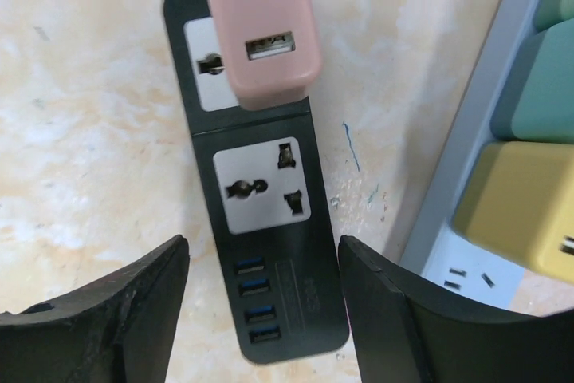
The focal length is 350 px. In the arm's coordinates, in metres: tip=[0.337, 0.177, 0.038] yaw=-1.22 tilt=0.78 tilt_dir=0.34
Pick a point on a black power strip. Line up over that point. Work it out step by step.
Black power strip: at (278, 259)
Spot straight below the gripper: (266, 241)
Gap right in the image ≈ 0.005 m
Gap up in the image ≈ -0.006 m
Image right, in the arm's axes = (cos(yaw), sin(yaw)) = (cos(-1.22), sin(-1.22)) = (0.344, -0.939)
Image up, in the arm's axes = (-sin(yaw), cos(yaw)) = (0.939, 0.344)
Move = gap right * image right + gap up * image up = 0.005 * (0.344, -0.939) + (-0.006) * (0.939, 0.344) = (-0.004, -0.007) m
Target = tip + move = (0.337, 0.177) + (-0.004, -0.007) = (0.333, 0.170) m
Distance to move = sqrt((-0.004)^2 + (-0.007)^2) = 0.008 m
Lined up before moving (within 0.02 m)? 0.008 < 0.02, so yes
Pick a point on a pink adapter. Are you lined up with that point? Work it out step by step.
Pink adapter: at (266, 31)
Spot straight below the gripper: (266, 241)
Gap right in the image ≈ 0.000 m
Gap up in the image ≈ 0.067 m
Image right, in the arm's axes = (cos(yaw), sin(yaw)) = (cos(-1.22), sin(-1.22)) = (0.344, -0.939)
Image up, in the arm's axes = (-sin(yaw), cos(yaw)) = (0.939, 0.344)
Move = gap right * image right + gap up * image up = 0.000 * (0.344, -0.939) + 0.067 * (0.939, 0.344) = (0.063, 0.023) m
Target = tip + move = (0.337, 0.177) + (0.063, 0.023) = (0.400, 0.200) m
Distance to move = sqrt(0.063^2 + 0.023^2) = 0.067 m
Lined up (within 0.02 m)? 0.067 >= 0.02, so no
